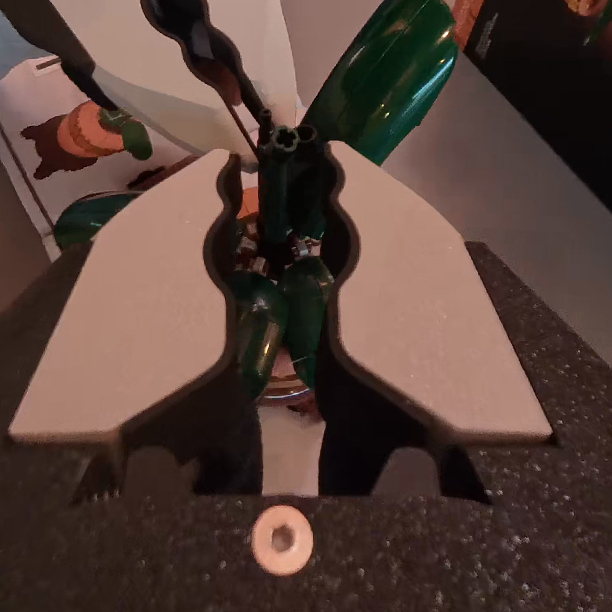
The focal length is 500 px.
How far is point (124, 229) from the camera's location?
0.306ft

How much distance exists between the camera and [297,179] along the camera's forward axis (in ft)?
0.45

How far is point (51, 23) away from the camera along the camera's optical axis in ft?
0.44

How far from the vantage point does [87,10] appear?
135 millimetres

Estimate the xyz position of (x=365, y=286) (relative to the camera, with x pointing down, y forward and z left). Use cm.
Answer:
(-0.4, 8.5, -1.0)

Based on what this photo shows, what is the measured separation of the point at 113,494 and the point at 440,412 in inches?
1.71

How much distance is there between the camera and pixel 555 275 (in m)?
0.28

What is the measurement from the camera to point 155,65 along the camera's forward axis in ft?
0.44

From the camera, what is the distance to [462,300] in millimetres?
84

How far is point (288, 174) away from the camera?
0.14 m

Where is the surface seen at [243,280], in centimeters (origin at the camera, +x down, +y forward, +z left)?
(-1.0, 16.6, 2.1)

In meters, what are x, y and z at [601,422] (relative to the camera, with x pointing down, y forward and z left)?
(0.013, 0.070, -0.037)

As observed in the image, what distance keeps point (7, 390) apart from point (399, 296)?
58 mm

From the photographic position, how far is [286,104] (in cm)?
14.0
